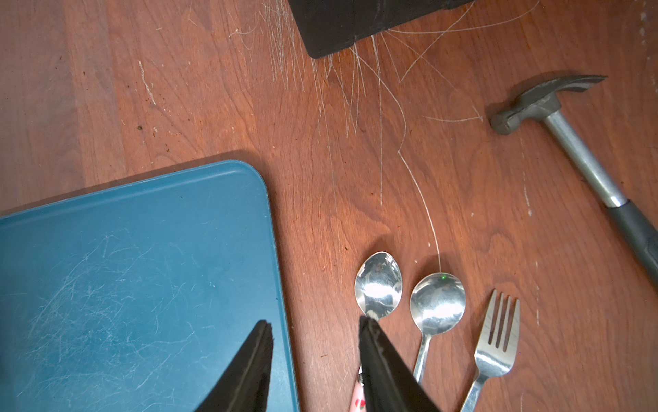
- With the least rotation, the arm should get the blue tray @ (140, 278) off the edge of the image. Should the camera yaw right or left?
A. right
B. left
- A
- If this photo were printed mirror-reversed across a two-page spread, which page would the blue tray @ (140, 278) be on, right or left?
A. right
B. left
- A
